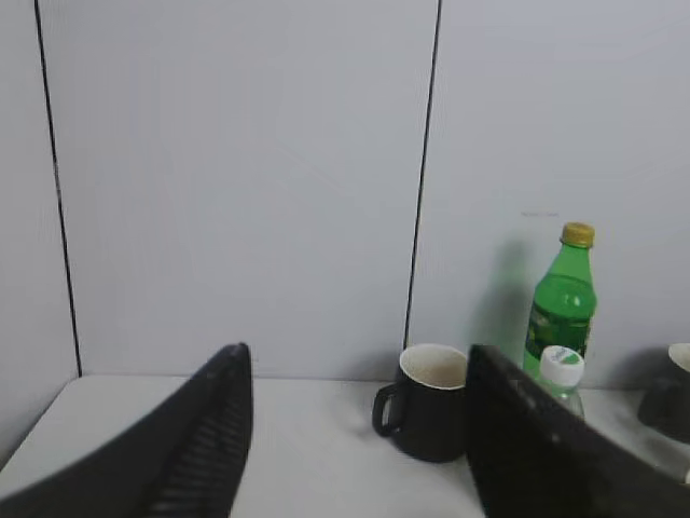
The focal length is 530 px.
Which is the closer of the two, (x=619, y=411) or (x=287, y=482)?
(x=287, y=482)

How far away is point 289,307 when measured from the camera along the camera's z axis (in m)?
0.64

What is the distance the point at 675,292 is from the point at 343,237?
0.41 m

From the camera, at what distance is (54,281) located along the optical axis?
0.59 metres

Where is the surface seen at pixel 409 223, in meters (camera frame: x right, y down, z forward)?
(0.074, -0.020, 0.613)

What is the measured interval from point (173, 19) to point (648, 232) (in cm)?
57.5

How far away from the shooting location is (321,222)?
1.998 feet

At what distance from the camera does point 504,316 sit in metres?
0.66

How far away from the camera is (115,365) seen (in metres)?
0.65

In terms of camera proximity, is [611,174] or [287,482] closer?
[287,482]

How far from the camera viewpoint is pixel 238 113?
56.6cm

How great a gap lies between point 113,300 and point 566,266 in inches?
20.23

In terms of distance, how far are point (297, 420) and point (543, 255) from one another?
1.132ft

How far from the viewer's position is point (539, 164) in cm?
59.5

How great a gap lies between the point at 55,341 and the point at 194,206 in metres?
0.22

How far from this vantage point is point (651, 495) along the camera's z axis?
65 millimetres

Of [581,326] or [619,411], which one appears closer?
[581,326]

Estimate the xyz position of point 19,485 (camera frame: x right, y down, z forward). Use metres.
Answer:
(-0.297, 0.223, 0.487)

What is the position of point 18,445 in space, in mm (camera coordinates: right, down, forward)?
(-352, 220, 577)

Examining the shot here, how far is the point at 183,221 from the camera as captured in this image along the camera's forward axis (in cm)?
60.3

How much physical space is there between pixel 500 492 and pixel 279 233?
53.1cm
